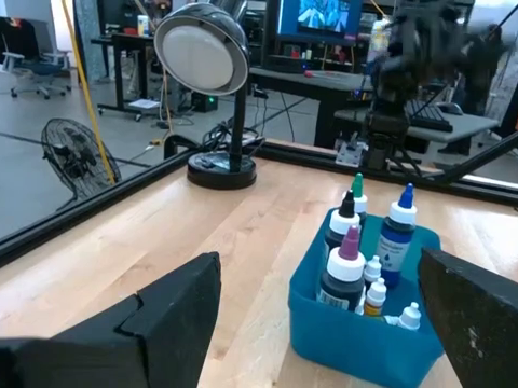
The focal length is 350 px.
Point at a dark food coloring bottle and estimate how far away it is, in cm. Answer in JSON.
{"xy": [340, 292], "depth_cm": 28.8}
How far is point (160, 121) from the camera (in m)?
3.698
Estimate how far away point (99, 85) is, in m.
4.151
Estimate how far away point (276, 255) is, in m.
0.446
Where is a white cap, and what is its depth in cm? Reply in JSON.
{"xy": [344, 269], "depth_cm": 28.3}
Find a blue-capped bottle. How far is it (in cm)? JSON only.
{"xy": [397, 227], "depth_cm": 37.0}
